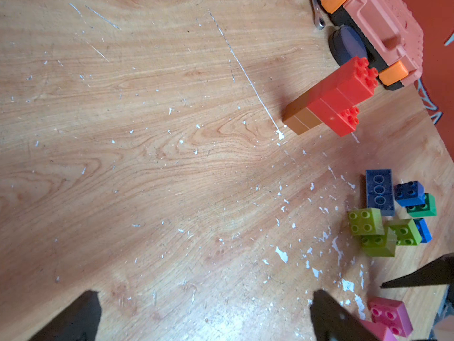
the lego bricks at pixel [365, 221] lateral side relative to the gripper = right
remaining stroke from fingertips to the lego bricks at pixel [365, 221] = 171 millimetres
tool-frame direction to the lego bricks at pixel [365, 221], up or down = down
